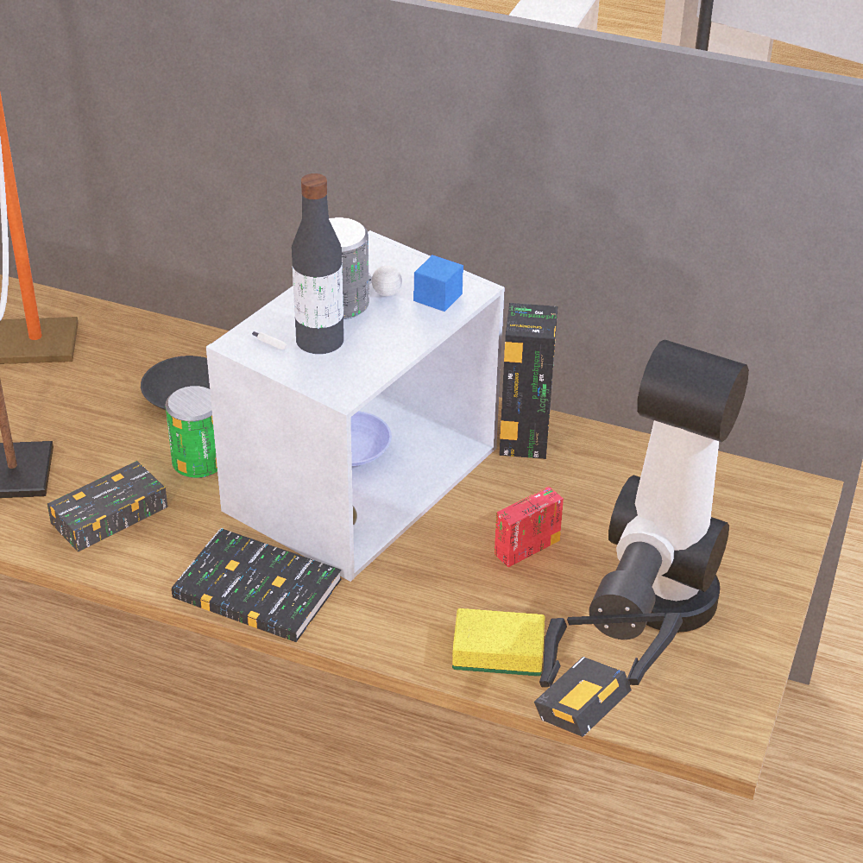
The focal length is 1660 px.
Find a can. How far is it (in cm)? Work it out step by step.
Location: (192, 431)
Opposite edges: (186, 386), (195, 477)
Size in the image = √((195 - 186)² + (477 - 386)²) = 91 px
Actual size ≈ 12.6 cm
Distance = focal length × actual size / size in the image = 1660 × 12.6 / 91 = 229.8 cm
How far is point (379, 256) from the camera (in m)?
2.226
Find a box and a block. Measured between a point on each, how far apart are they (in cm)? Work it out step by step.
Box: pixel (107, 506), depth ≈ 219.5 cm
Block: pixel (437, 283), depth ≈ 210.8 cm
Gap across the image ≈ 52.1 cm
Depth gap = 219.5 - 210.8 = 8.7 cm
Total distance = √(gap across the image² + depth gap²) = √(52.1² + 8.7²) = 52.8 cm
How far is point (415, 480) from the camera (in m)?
2.286
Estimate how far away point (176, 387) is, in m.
2.442
